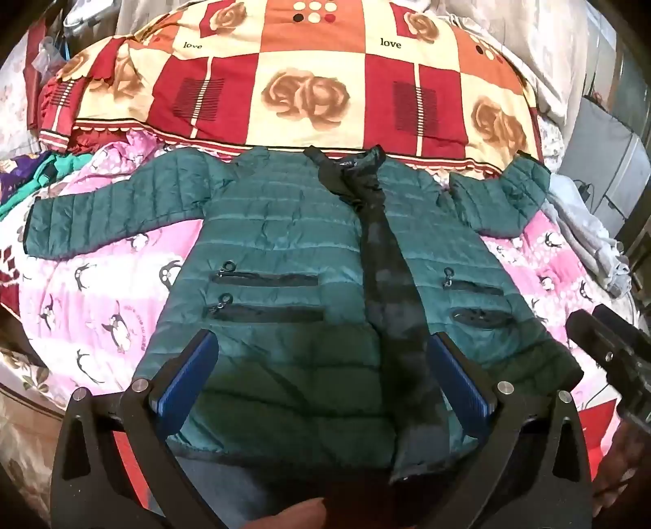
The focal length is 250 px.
The estimated depth of the point at <532, 343> from the camera is 0.225 m.
The estimated depth of the point at <276, 427> from the camera is 0.141 m.
The point at <251, 91> is at a depth of 0.486 m.
The segment joining the point at <343, 171> and the point at <493, 166> has a length of 0.430 m.
The point at <343, 171> lies at roughly 0.458 m from the camera.
The distance between the camera and the point at <411, 59> comes out to 0.454 m.
The distance between the lens and the point at <493, 166> is 0.517 m.
